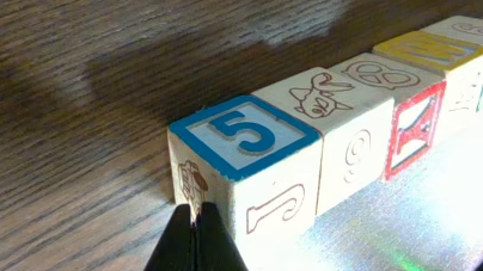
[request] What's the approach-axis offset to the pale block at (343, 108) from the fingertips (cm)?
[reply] 2.3 centimeters
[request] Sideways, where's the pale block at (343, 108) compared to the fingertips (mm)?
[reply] 41 millimeters right
